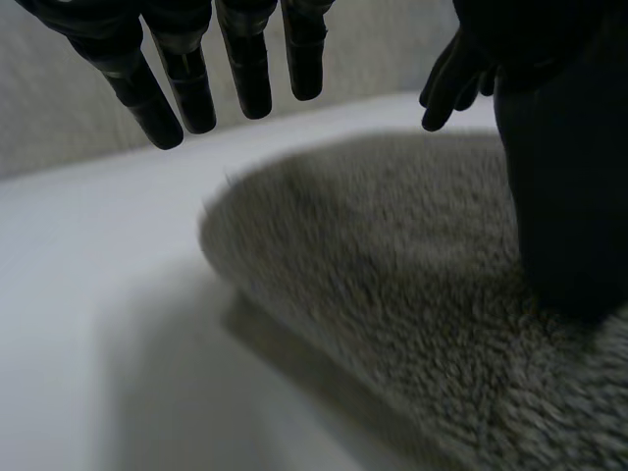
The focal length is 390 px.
- Say how much deeper the spot at (x=270, y=19) sits than the spot at (x=373, y=120). (Unit: millimetres) Answer in JSON.
- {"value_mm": 109}
- Which is at less depth: the spot at (x=143, y=159) or the spot at (x=37, y=255)? Answer in JSON.
- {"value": "spot at (x=37, y=255)"}
- Say the depth of the spot at (x=125, y=135). (Unit: millimetres) Answer in JSON.
- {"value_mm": 657}
- What depth does the camera see the spot at (x=75, y=58) at? (Unit: millimetres) Answer in JSON.
- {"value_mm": 586}
- the depth at the spot at (x=109, y=185)? (Unit: millimetres) Answer in JSON.
- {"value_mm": 456}
